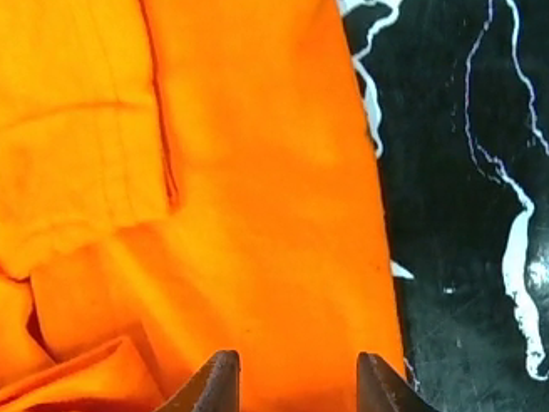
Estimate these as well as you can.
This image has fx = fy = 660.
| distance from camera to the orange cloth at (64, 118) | 19.4 cm |
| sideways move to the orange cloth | left by 6.9 cm |
